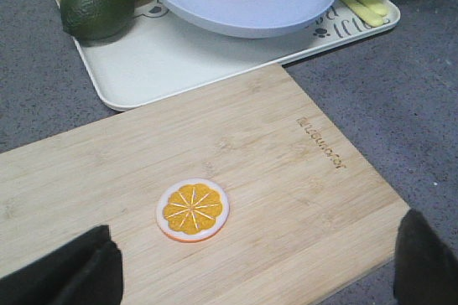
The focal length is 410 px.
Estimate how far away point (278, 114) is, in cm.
39.8
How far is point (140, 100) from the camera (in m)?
0.420
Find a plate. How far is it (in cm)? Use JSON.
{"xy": [265, 12], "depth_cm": 48.4}
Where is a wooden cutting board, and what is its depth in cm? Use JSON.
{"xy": [314, 220], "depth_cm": 32.7}
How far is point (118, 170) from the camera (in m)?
0.349
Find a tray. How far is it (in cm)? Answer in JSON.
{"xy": [164, 57], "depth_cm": 46.5}
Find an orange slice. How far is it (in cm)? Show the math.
Location: (193, 208)
Opposite edges: (156, 210), (228, 210)
Size in pixels = 228 - 156 = 72 px
Real size ~ 5.6 cm
Depth = focal length * real size / size in pixels = 410 * 5.6 / 72 = 31.9 cm
